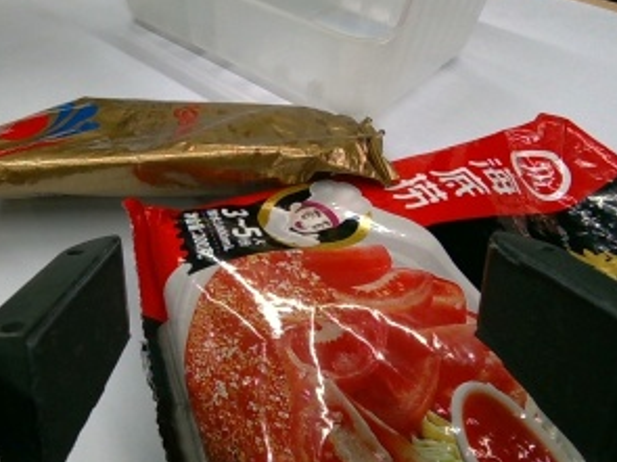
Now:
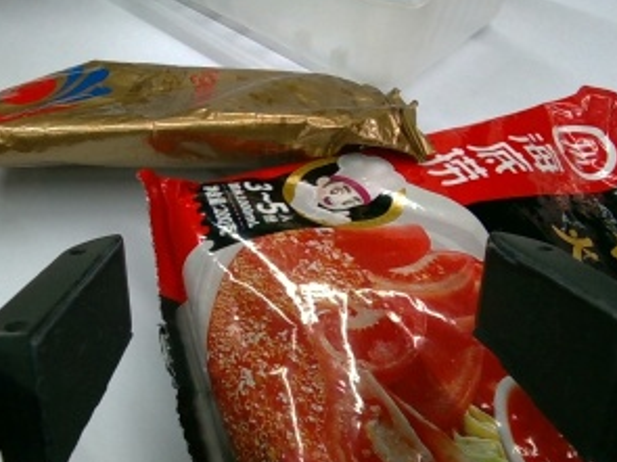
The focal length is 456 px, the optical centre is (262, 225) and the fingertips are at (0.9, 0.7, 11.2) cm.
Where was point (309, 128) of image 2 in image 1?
[281, 158]
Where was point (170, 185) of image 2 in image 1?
[153, 212]
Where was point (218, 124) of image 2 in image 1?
[197, 155]
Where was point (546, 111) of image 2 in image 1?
[506, 138]
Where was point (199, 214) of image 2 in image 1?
[179, 239]
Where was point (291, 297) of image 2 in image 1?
[262, 314]
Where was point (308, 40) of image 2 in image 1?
[286, 74]
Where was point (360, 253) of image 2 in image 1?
[326, 273]
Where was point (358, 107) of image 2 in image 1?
[330, 137]
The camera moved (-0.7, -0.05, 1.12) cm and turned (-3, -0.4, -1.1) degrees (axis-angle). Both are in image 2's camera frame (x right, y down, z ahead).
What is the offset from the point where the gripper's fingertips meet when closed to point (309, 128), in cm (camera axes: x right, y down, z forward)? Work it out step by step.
Same point in image 1: (281, 158)
Lens distortion: small
Corrected for the turn = (281, 158) rotated by (3, 0.4, 1.1) degrees = (286, 134)
Parallax in x = 286 − 309 = -23 px
Pixels from centre = 286 − 262 = 24 px
Depth = (focal length × move right − pixels from centre × move ahead) ÷ parallax = (456 × (-0.7) − 24 × 1.12) ÷ (-23) = (-319.2 − 26.88) ÷ (-23) = -346.08 ÷ (-23) = 15.0 cm
Right of the camera = (x − centre x) × depth ÷ focal length = (309 − 262) × 15.0 ÷ 456 = 1.5 cm
Down from the camera = (y − centre y) × depth ÷ focal length = (128 − 225) × 15.0 ÷ 456 = -3.2 cm
From the fingertips = (right, down, depth) − fingertips = (1.5, -3.2, 15.0) − (0.9, 0.7, 11.2) = (0.6, -3.9, 3.8) cm
Between the fingers? no
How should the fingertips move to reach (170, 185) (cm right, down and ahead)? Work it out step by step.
Same point in image 1: (153, 212)
Lens distortion: small
Corrected for the turn = (153, 212) rotated by (3, 0.4, 1.1) degrees = (157, 186)
Parallax in x = 157 − 170 = -13 px
Pixels from centre = 157 − 262 = -105 px
Depth = (focal length × move right − pixels from centre × move ahead) ÷ parallax = (456 × (-0.7) − (-105) × 1.12) ÷ (-13) = (-319.2 − (-117.6)) ÷ (-13) = -201.6 ÷ (-13) = 15.5 cm
Right of the camera = (x − centre x) × depth ÷ focal length = (170 − 262) × 15.5 ÷ 456 = -3.1 cm
Down from the camera = (y − centre y) × depth ÷ focal length = (185 − 225) × 15.5 ÷ 456 = -1.4 cm
From the fingertips = (right, down, depth) − fingertips = (-3.1, -1.4, 15.5) − (0.9, 0.7, 11.2) = (-4.0, -2.1, 4.3) cm
Between the fingers? no
